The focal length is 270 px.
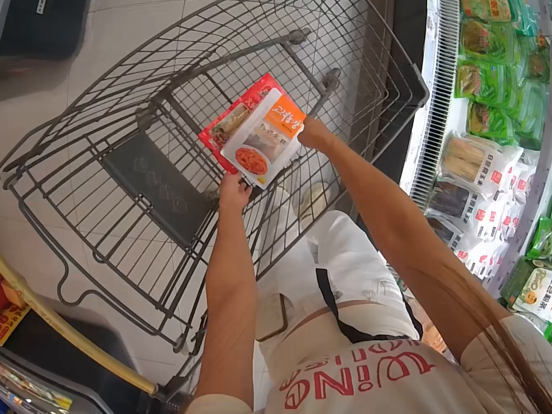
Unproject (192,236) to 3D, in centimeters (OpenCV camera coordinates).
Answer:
(-18.1, 6.4, 55.3)

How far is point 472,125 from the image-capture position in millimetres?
701

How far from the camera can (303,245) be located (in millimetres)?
700

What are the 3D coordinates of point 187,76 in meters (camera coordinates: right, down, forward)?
(-0.244, -0.359, 0.637)

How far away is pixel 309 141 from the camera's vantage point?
19.78 inches

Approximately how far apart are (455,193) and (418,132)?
23.8 centimetres

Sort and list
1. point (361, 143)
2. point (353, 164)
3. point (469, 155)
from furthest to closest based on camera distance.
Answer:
point (361, 143) → point (469, 155) → point (353, 164)

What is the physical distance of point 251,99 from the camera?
0.66 metres

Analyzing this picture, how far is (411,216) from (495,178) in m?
0.61

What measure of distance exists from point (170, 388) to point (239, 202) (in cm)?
41.2

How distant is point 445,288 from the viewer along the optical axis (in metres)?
0.25

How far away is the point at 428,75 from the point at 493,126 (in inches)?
11.92

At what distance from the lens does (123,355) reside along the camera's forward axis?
170.4 centimetres

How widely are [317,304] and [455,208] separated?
24.20 inches

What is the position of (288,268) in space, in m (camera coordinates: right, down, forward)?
(0.028, 0.139, 0.587)

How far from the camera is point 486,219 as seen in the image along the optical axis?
0.67m

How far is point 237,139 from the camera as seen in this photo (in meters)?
0.67

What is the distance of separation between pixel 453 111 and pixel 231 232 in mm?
790

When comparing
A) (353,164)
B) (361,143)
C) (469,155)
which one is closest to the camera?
(353,164)

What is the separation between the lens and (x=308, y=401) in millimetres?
193

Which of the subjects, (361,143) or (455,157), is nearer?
(455,157)

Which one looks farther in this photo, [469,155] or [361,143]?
[361,143]
